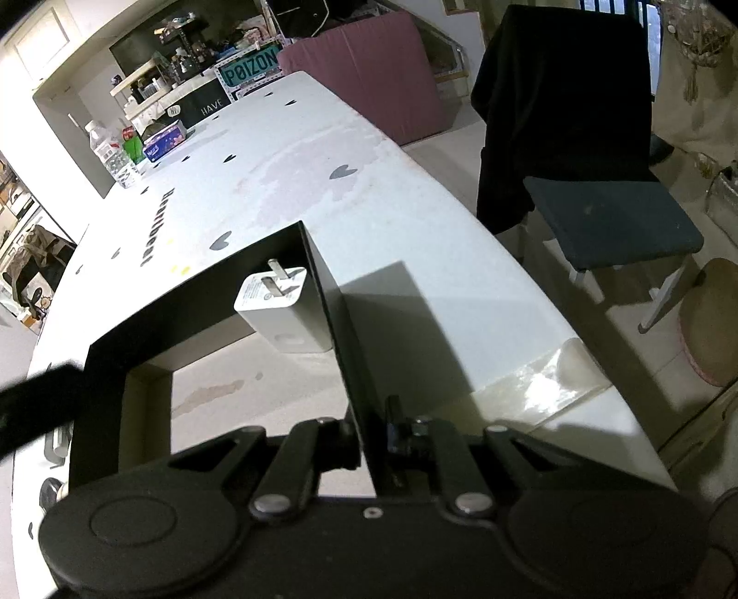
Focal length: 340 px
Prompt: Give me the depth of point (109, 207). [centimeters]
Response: approximately 63.9 cm

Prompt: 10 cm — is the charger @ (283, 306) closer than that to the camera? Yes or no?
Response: no

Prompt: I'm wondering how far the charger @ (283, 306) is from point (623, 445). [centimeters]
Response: approximately 18.4 cm

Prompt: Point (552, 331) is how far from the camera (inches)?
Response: approximately 7.1 in

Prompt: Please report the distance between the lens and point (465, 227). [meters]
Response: approximately 0.244 m

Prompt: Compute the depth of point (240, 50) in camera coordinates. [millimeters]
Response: approximately 1291 mm

